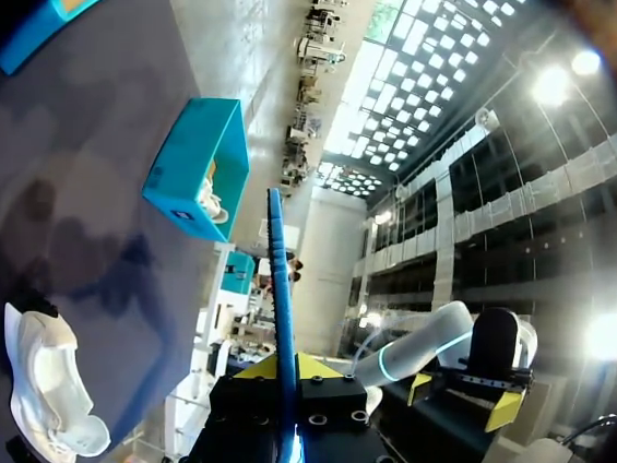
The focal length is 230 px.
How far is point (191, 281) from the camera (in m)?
0.856
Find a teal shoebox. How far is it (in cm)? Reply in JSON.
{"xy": [238, 276], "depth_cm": 161.3}
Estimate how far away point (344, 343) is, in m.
7.732
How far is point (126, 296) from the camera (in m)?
0.424
